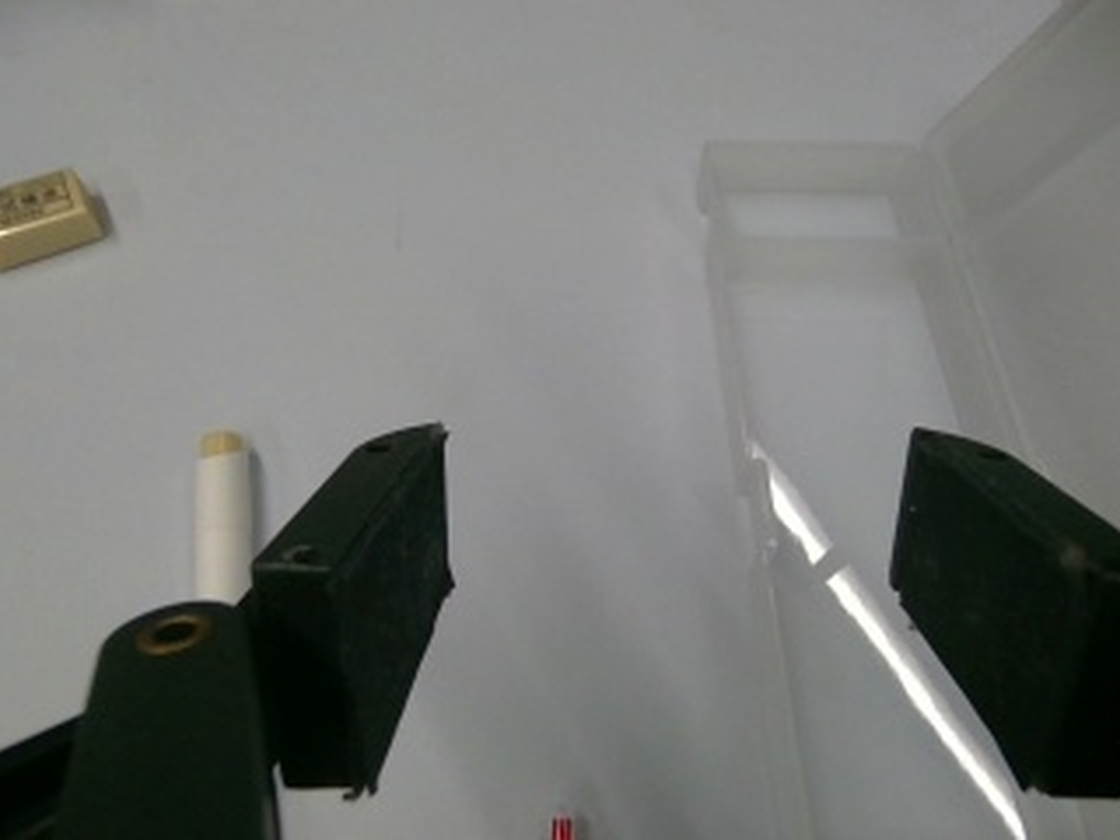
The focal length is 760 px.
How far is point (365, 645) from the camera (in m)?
0.073
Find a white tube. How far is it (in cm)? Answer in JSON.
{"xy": [225, 481], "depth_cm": 18.9}
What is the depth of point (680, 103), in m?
0.286
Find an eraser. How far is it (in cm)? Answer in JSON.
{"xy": [33, 218], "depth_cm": 22.8}
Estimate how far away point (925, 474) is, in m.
0.092
